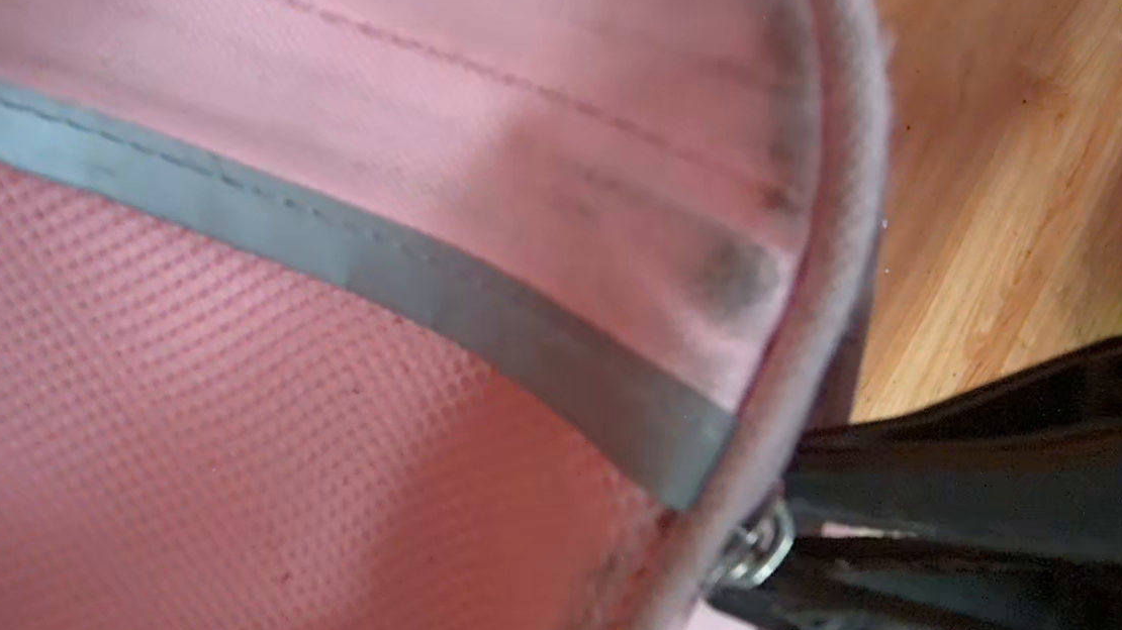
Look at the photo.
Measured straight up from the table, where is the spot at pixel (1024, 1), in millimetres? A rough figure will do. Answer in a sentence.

Relative to the table, the height of the spot at pixel (1024, 1) is 0 mm.

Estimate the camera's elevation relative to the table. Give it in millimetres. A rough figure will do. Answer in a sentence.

The lens's height over the table is 240 mm.

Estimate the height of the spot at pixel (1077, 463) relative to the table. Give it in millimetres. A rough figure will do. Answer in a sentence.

Relative to the table, the height of the spot at pixel (1077, 463) is 191 mm.

